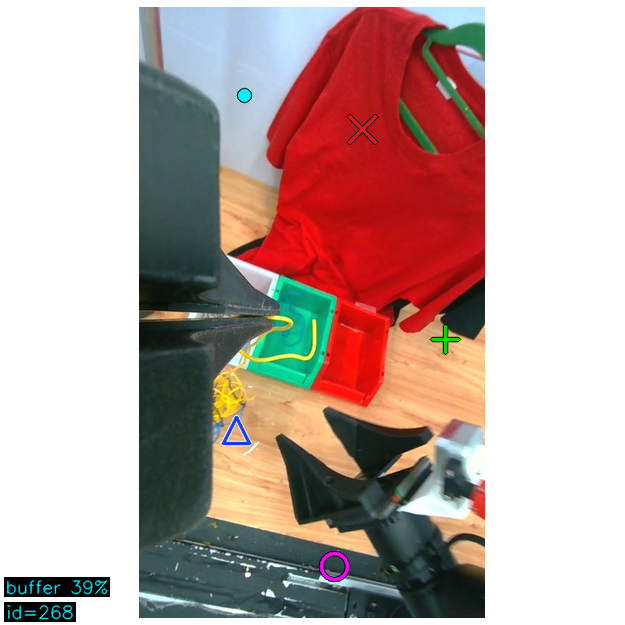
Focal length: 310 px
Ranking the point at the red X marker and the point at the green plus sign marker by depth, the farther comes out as the point at the green plus sign marker.
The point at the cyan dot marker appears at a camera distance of 23.8 inches.
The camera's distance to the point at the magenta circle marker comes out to 20.1 inches.
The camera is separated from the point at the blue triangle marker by 21.3 inches.
